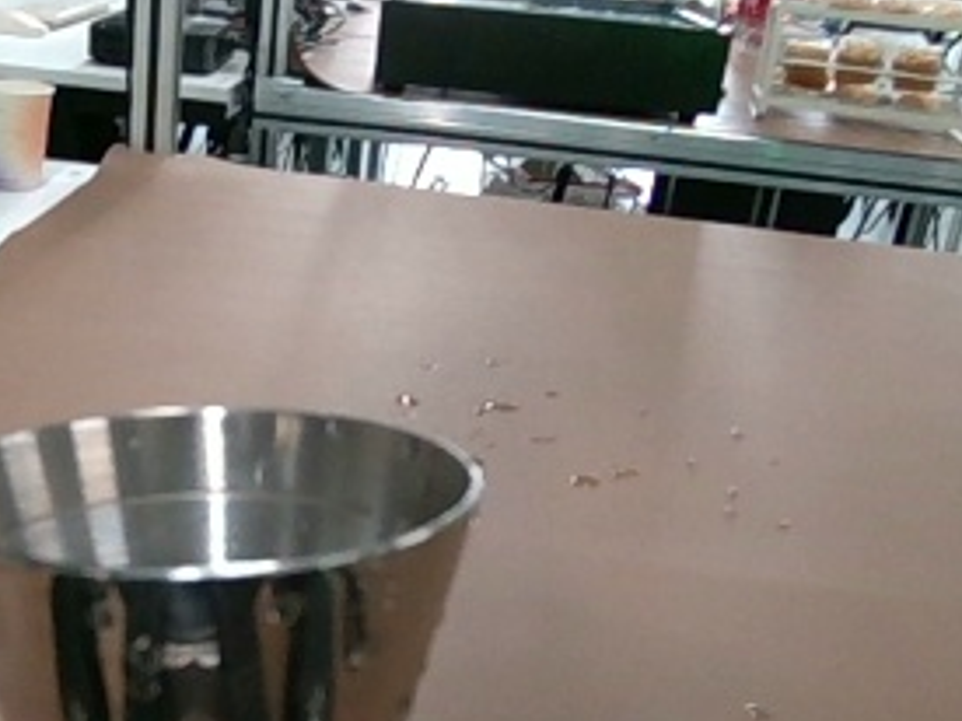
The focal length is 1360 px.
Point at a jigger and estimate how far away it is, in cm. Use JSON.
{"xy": [201, 593], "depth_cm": 9.6}
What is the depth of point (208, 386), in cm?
78.3
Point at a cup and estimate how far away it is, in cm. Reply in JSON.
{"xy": [12, 106], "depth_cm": 118.8}
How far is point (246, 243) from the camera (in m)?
1.08
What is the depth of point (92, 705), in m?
0.10
